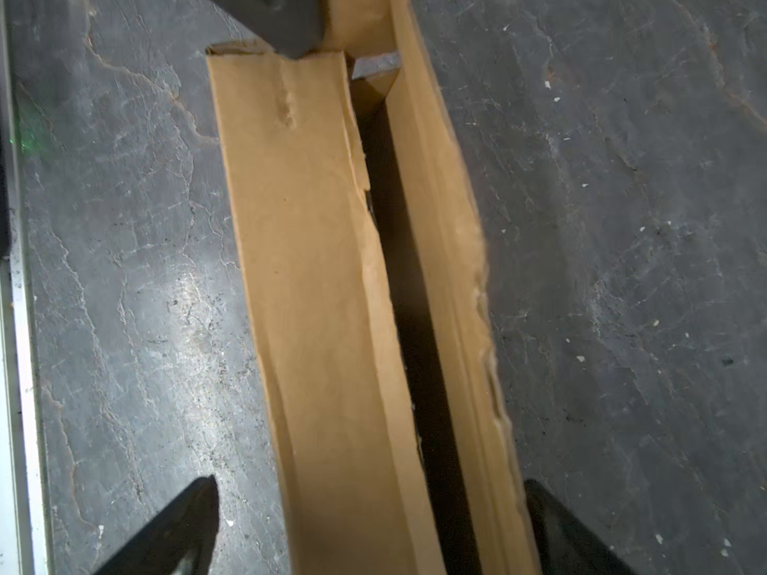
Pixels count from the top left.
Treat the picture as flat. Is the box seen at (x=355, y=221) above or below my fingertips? above
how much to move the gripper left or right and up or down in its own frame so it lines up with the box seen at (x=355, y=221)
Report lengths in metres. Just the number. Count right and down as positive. [-0.002, -0.058]
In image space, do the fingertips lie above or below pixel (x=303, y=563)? above
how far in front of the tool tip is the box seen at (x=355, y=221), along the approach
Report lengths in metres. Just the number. 0.043
